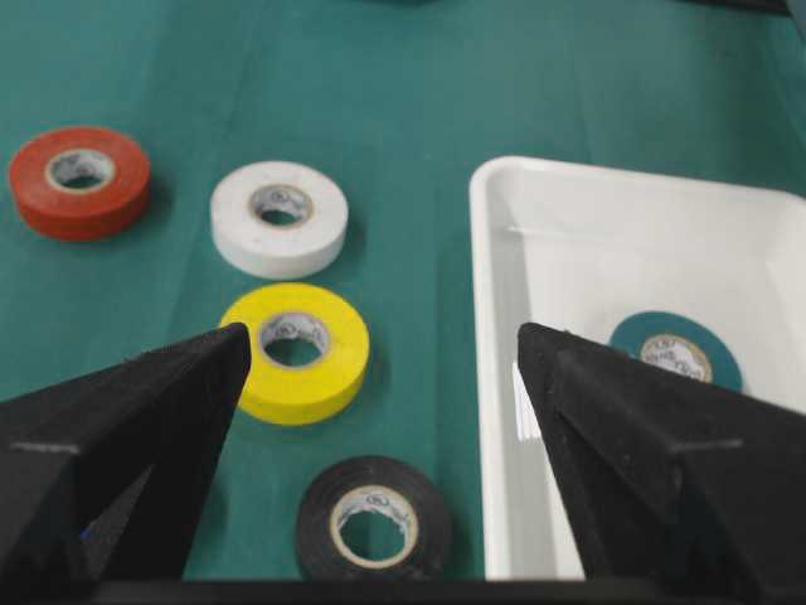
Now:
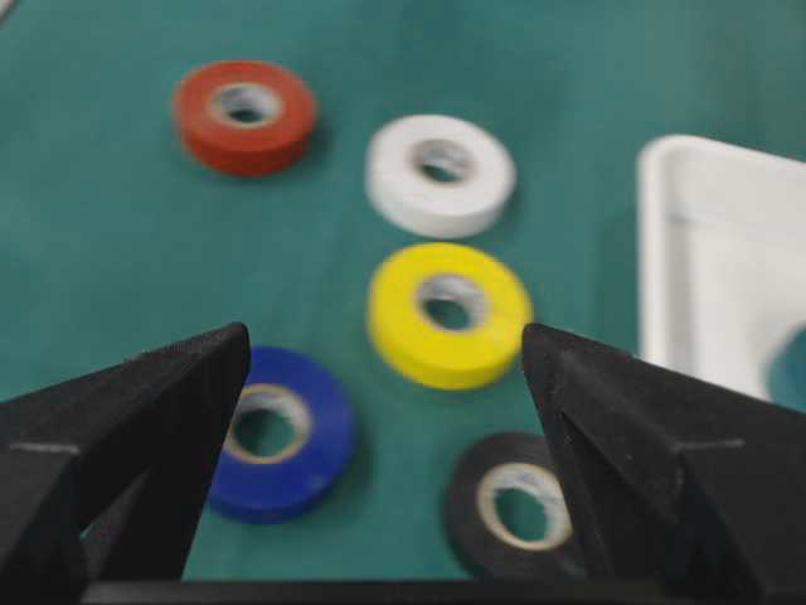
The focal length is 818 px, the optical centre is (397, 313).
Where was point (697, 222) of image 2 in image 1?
[524, 236]
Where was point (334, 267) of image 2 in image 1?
[179, 320]
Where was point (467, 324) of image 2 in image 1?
[311, 359]
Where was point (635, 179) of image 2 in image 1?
[469, 203]
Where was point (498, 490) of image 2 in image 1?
[349, 515]
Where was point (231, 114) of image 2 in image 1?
[67, 181]
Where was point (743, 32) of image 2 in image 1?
[563, 54]
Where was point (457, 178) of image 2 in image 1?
[296, 220]
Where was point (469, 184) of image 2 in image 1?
[307, 224]
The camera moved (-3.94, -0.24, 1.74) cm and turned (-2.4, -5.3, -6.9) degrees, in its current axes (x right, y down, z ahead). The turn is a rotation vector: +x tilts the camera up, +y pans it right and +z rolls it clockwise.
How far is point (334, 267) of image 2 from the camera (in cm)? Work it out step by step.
Match in image 1: (179, 320)
Lens distortion: small
Without the rotation = (179, 320) rotated by (2.4, 5.3, 6.9) degrees = (261, 265)
Parallax in x = 261 - 334 = -73 px
Pixels from centre = 261 - 397 = -136 px
Depth = (focal length * move right - pixels from centre * move ahead) / parallax = (818 * (-3.94) - (-136) * 1.74) / (-73) = (-3222.92 - (-236.64)) / (-73) = -2986.28 / (-73) = 40.9 cm
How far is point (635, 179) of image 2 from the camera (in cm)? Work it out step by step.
Match in image 1: (469, 203)
Lens distortion: small
Without the rotation = (469, 203) rotated by (2.4, 5.3, 6.9) degrees = (562, 181)
Parallax in x = 562 - 635 = -73 px
Pixels from centre = 562 - 397 = 165 px
Depth = (focal length * move right - pixels from centre * move ahead) / parallax = (818 * (-3.94) - 165 * 1.74) / (-73) = (-3222.92 - 287.1) / (-73) = -3510.02 / (-73) = 48.1 cm
